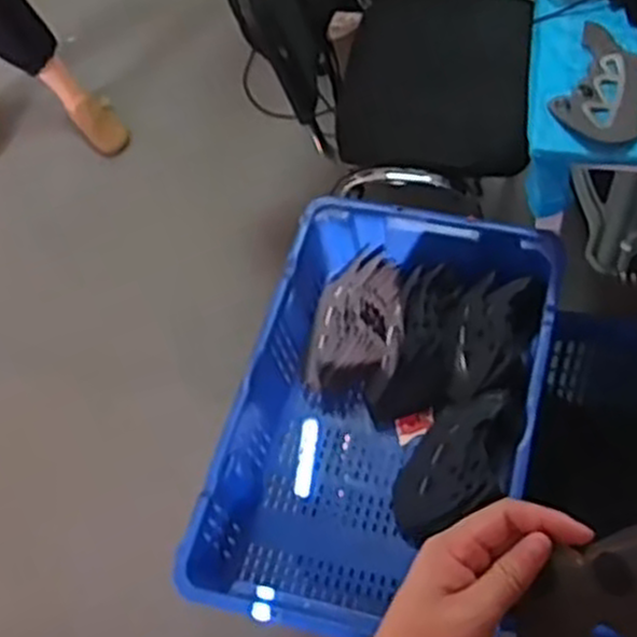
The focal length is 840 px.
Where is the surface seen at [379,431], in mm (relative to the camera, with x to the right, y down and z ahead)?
(103, 186, 1382)

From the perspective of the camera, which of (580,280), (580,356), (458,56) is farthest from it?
(580,280)

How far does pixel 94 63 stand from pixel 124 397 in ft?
3.246

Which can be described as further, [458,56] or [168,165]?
[168,165]

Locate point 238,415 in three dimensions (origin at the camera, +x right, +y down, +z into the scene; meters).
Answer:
(-0.119, 0.147, 1.296)

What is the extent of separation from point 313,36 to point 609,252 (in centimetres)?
84.9

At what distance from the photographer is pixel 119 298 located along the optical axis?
2206mm

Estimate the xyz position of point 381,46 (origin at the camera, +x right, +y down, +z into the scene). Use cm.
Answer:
(14.4, -61.9, 189.9)

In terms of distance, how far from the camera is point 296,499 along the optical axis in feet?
4.414

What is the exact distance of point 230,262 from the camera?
2159 millimetres

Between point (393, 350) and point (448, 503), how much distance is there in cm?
27.2

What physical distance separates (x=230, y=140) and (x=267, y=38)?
0.795 m

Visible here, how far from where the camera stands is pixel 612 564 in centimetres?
44.8

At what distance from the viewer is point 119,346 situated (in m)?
2.166

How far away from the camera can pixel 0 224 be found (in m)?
2.303

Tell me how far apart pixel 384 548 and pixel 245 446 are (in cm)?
26.5

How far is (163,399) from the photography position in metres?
2.103

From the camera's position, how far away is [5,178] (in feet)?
7.746

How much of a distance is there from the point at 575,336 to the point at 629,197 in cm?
46.1

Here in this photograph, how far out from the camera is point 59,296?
2.209 metres

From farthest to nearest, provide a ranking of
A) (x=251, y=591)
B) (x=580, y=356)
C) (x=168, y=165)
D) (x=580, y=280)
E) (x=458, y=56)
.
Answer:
(x=168, y=165) → (x=580, y=280) → (x=458, y=56) → (x=580, y=356) → (x=251, y=591)

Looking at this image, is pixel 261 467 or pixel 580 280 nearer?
pixel 261 467

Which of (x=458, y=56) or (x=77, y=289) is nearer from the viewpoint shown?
(x=458, y=56)
